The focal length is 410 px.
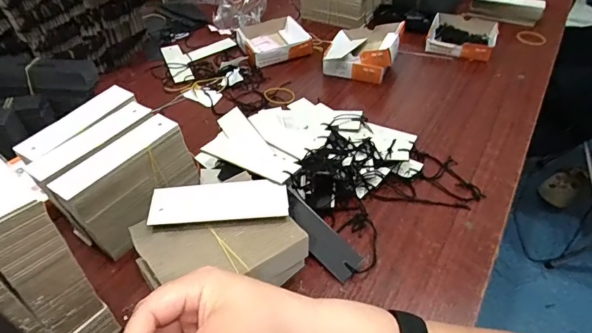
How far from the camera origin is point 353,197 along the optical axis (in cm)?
48.4

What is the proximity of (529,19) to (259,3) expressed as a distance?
0.562 metres

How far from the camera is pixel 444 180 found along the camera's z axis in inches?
20.46

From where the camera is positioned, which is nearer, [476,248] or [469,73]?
[476,248]

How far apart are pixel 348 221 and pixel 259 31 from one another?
0.493m

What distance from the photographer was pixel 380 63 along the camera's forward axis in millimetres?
649

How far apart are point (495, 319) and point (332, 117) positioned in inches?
38.36

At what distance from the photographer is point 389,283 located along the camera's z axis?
40.8cm

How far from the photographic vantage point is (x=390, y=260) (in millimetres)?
426

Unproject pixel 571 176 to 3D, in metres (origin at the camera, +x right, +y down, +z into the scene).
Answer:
(1.011, 0.037, 1.497)

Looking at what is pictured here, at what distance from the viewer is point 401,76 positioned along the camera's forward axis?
70.9 cm

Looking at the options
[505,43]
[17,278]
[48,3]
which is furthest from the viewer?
[505,43]

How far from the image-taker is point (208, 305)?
251 millimetres

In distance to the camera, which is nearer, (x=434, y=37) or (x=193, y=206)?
(x=193, y=206)

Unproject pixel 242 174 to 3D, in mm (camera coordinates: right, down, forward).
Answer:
(-57, 9, 436)

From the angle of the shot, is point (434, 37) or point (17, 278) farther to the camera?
point (434, 37)

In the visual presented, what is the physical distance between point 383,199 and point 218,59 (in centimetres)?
41.8

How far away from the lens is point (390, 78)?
70.2cm

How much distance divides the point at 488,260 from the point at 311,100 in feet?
1.116

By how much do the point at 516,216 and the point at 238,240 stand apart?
4.179ft

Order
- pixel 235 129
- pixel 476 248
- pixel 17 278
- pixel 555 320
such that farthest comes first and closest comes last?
pixel 555 320
pixel 235 129
pixel 476 248
pixel 17 278

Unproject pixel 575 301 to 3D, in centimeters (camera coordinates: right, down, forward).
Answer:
(81.1, 39.3, 118.6)

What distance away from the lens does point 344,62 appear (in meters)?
0.670
